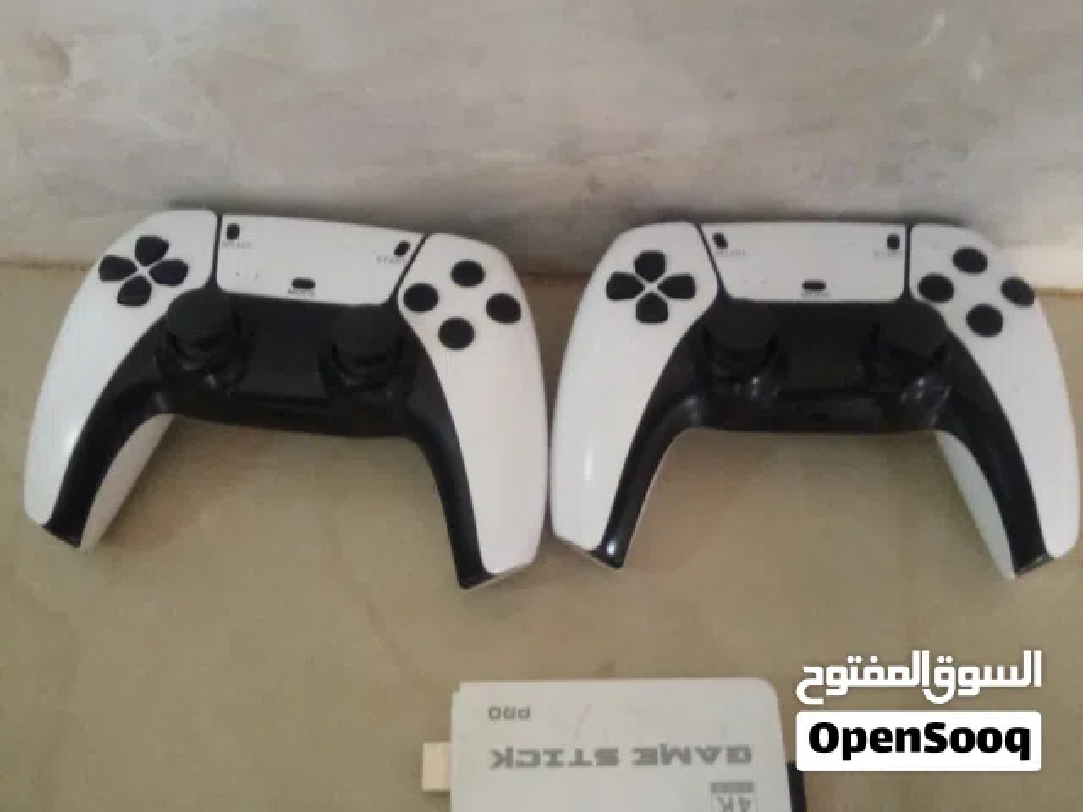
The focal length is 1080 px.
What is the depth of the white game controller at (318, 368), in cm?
32.7
